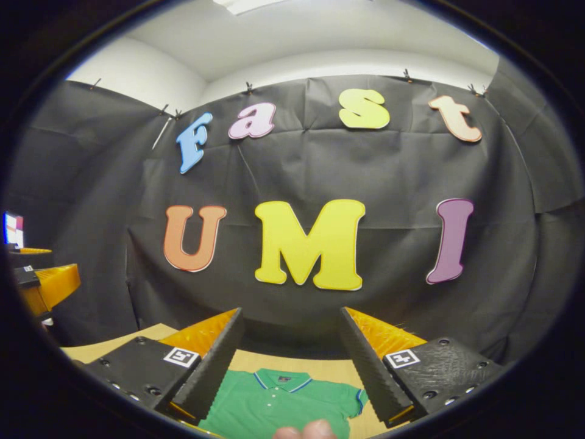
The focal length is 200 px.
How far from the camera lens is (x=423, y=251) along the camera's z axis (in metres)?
0.490

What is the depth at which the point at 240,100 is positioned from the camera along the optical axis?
0.876 meters

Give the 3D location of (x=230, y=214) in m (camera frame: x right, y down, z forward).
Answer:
(-0.231, -0.020, 0.699)

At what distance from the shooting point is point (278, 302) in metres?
0.583

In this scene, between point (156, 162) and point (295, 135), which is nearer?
point (295, 135)

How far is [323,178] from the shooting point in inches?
24.95

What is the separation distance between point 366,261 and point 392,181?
306 millimetres

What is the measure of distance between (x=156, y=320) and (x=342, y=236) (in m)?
0.980

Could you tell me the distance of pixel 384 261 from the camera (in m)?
0.522

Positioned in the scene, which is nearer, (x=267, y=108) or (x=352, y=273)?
(x=352, y=273)

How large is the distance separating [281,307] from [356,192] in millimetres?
484

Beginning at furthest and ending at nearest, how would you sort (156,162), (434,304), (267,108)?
(156,162)
(267,108)
(434,304)

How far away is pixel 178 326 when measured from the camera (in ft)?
2.123

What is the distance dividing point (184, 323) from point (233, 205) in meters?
0.630

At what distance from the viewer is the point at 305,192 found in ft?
2.089

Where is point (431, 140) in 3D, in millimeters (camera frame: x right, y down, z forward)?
(530, -349, 551)

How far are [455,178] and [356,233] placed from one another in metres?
0.442

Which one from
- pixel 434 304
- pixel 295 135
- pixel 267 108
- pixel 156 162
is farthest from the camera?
pixel 156 162

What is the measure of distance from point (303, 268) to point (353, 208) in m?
0.259

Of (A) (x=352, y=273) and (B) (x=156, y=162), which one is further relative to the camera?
(B) (x=156, y=162)

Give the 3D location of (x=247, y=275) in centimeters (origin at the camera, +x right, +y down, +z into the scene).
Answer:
(-15.4, 21.3, 62.4)

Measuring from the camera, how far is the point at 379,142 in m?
0.614

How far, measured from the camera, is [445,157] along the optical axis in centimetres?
52.1
